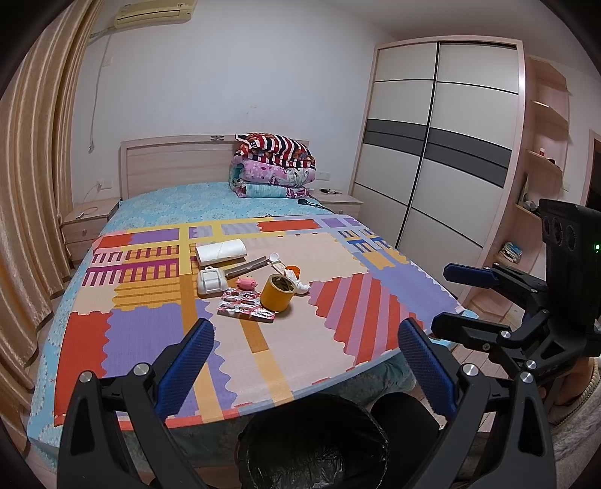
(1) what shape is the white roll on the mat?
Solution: It's a cylinder.
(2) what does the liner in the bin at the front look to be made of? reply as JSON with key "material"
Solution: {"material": "plastic"}
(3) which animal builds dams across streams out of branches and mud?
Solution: Beavers build dams like that.
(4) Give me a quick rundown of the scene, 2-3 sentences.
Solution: A bedroom with a bed whose front part is covered by a colorful patterned mat holding a handful of small items, including a white roll and a yellow cup-like container. Folded bedding is stacked near the headboard, with a sliding-door wardrobe to the right and a curtain to the left. Black robot arms with blue parts reach in at the front, near a bin with a black liner.
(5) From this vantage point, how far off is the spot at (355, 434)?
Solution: 34.1 centimetres.
